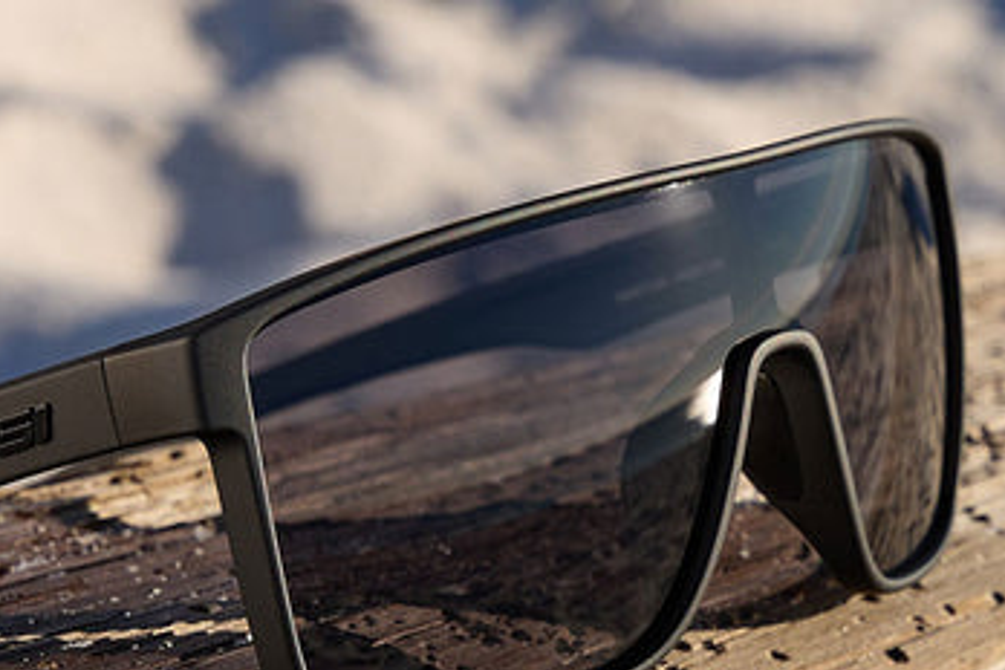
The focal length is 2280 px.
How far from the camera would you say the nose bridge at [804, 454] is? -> 11.9in
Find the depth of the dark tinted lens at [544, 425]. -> 12.1in
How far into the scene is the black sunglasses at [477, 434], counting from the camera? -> 12.2in
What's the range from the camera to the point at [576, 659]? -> 10.7in
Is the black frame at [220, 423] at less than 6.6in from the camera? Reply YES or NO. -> NO
